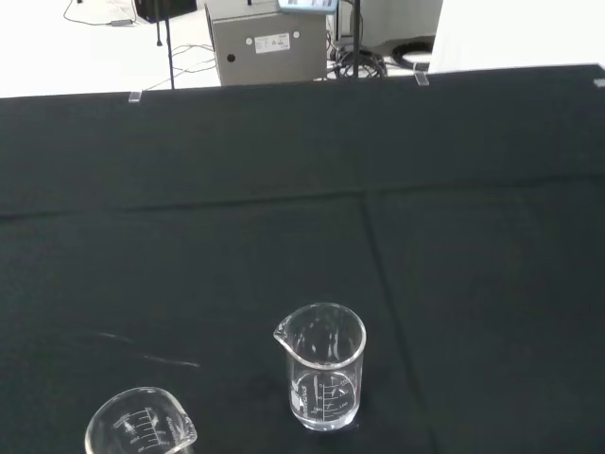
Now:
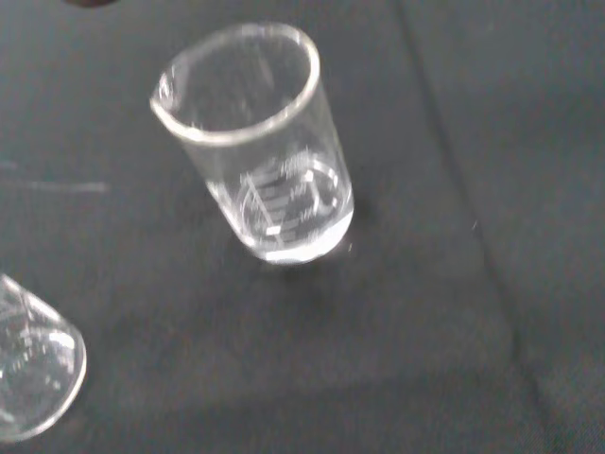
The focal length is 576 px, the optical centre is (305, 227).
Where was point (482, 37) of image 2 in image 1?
[428, 304]
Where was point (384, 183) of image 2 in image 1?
[375, 388]
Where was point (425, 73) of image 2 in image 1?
[397, 320]
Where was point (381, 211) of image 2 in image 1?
[374, 405]
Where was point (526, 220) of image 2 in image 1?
[452, 421]
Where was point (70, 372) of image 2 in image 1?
out of view
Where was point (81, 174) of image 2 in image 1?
[181, 353]
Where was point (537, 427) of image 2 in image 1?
out of view
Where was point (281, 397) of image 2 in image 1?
out of view
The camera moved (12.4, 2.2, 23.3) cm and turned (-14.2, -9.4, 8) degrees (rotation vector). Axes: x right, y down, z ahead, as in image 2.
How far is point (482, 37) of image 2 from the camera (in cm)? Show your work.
In image 1: (428, 304)
Lens distortion: small
With the camera's turn undone = (428, 304) rotated by (14.2, 9.4, -8) degrees = (532, 135)
Parallax in y = 135 − 37 = 98 px
Pixels from centre = 135 − 227 = -92 px
Depth = (focal length × move down − pixels from centre × move ahead) ÷ parallax = (576 × 2.2 − (-92) × 23.3) ÷ 98 = (1267.2 − (-2143.6)) ÷ 98 = 3410.8 ÷ 98 = 34.8 cm
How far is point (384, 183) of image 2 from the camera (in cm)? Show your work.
In image 1: (375, 388)
Lens distortion: small
With the camera's turn undone = (375, 388) rotated by (14.2, 9.4, -8) degrees = (482, 227)
Parallax in x = 482 − 384 = 98 px
Pixels from centre = 482 − 305 = 177 px
Depth = (focal length × move right − pixels from centre × move ahead) ÷ parallax = (576 × 12.4 − 177 × 23.3) ÷ 98 = (7142.4 − 4124.1) ÷ 98 = 3018.3 ÷ 98 = 30.8 cm
